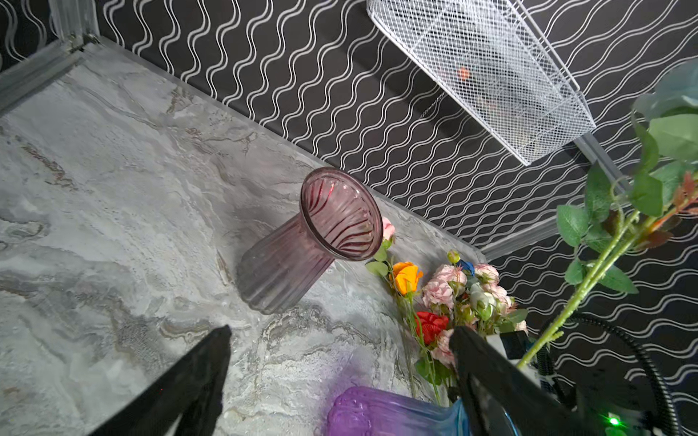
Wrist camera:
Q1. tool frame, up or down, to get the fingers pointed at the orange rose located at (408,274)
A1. Down.

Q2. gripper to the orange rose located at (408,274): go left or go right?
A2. Right.

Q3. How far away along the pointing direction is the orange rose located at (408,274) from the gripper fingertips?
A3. Approx. 33.6 cm.

